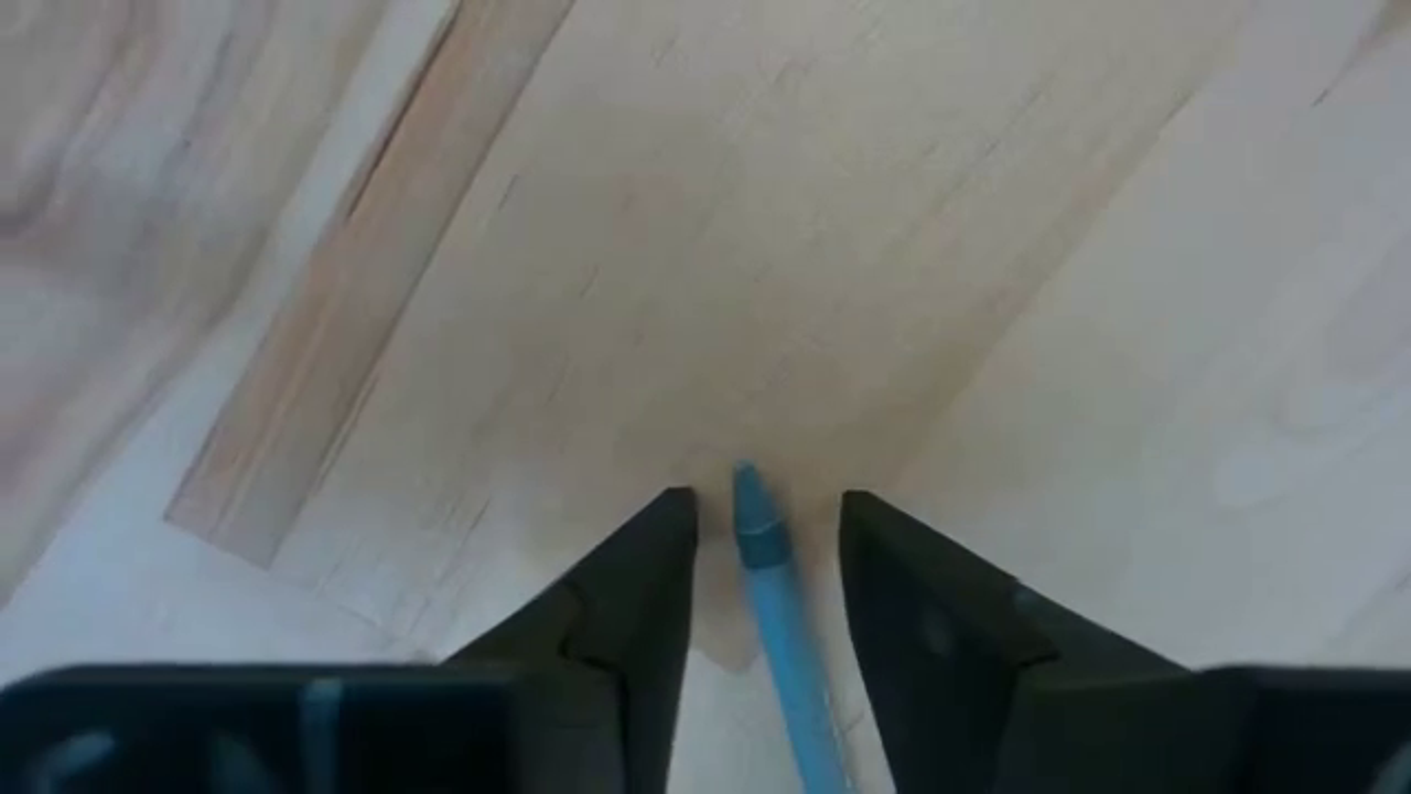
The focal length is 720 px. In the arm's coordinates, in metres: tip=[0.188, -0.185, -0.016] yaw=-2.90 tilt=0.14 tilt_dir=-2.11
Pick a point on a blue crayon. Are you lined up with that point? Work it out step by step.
Blue crayon: pixel (770, 596)
Spot straight below the gripper: (776, 527)
Error right in the image ≈ -0.001 m
Error up in the image ≈ -0.009 m
Image right, in the arm's axes = (cos(yaw), sin(yaw)) = (cos(-2.90), sin(-2.90)) = (-0.971, -0.239)
Image up, in the arm's axes = (-sin(yaw), cos(yaw)) = (0.239, -0.971)
Move = error right × image right + error up × image up = -0.001 × (-0.971, -0.239) + (-0.009) × (0.239, -0.971) = (-0.001, 0.009) m
Goal = tip + move = (0.188, -0.185) + (-0.001, 0.009) = (0.187, -0.176) m
Length of the move = √((-0.001)² + 0.009²) = 0.009 m
Lined up (within 0.02 m)? 0.009 < 0.02, so yes
